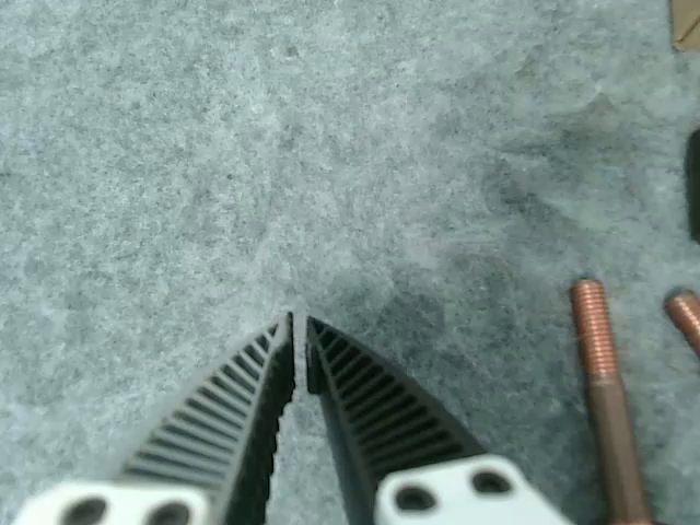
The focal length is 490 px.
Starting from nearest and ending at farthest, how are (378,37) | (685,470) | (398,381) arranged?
(398,381) < (685,470) < (378,37)

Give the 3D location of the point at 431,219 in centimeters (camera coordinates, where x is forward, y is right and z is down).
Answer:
(15.4, 2.5, -1.5)

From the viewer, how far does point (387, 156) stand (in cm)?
15.9

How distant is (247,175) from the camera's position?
0.162 m

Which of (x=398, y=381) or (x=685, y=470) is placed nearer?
(x=398, y=381)

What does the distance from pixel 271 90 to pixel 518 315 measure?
0.356 feet

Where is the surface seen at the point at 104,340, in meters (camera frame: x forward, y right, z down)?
(0.156, -0.078, 0.023)

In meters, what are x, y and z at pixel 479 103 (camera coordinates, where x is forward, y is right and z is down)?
(0.159, 0.042, -0.053)

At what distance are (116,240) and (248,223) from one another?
0.145 ft

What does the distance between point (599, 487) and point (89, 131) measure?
0.634 ft

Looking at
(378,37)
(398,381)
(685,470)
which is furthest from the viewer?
(378,37)

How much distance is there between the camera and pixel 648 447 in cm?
13.4

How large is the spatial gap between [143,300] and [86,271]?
22mm

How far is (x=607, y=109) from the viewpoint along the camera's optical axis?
0.153 meters

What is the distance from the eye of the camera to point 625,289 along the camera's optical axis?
142 mm

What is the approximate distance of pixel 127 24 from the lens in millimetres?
178

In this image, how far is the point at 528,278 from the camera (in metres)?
0.146

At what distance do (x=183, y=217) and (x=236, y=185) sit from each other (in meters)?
0.020

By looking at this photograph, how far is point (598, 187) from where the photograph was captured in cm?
15.0

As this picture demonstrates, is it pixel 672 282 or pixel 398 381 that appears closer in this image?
pixel 398 381

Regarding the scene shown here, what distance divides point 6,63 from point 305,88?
4.35 inches

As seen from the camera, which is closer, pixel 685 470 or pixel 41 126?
pixel 685 470

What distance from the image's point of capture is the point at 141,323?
0.156 m
